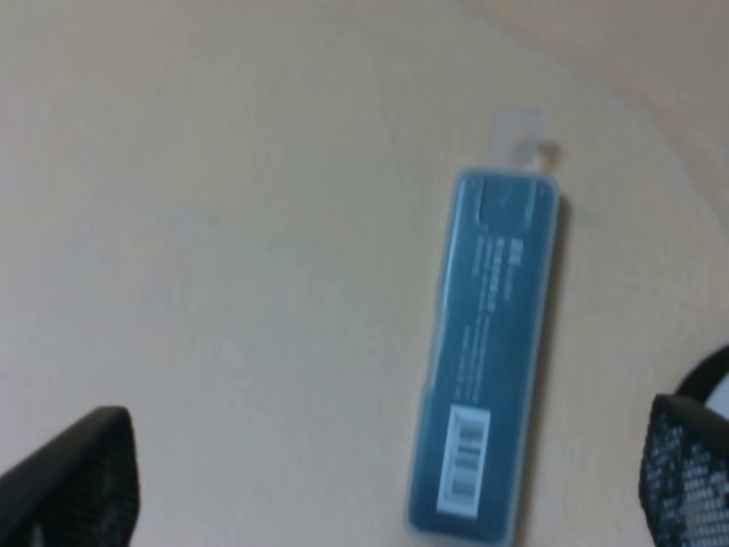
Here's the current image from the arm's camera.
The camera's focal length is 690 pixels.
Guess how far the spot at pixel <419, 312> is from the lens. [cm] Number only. 23.3
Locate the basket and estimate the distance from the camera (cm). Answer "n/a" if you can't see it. n/a
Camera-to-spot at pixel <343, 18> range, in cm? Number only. 24.7
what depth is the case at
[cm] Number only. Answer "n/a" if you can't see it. 21.0
